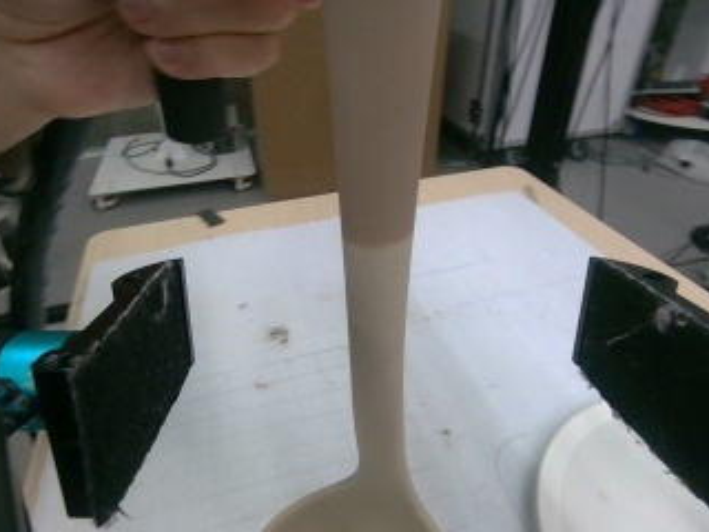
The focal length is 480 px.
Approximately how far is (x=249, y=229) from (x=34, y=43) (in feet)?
1.372

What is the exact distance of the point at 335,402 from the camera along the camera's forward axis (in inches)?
13.59

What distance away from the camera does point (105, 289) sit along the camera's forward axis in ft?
1.507

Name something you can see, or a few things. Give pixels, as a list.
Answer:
- spoon handle (377, 267)

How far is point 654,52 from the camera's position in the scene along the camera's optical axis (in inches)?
99.65

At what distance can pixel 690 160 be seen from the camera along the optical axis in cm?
220.1

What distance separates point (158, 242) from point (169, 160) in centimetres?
166.4

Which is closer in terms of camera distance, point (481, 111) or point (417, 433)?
point (417, 433)

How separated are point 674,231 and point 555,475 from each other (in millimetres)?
1833

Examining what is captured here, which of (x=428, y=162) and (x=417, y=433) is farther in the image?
(x=428, y=162)

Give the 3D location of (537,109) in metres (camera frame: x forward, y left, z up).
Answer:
(1.364, -0.508, 0.436)

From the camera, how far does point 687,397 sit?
0.075 meters

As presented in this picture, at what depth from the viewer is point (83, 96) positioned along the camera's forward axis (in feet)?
0.516

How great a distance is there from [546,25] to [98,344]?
1560 millimetres

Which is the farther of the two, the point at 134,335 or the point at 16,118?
the point at 16,118

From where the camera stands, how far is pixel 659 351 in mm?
81

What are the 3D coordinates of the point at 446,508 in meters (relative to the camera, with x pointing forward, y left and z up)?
(0.281, -0.053, -0.141)

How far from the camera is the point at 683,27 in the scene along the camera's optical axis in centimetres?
245.7
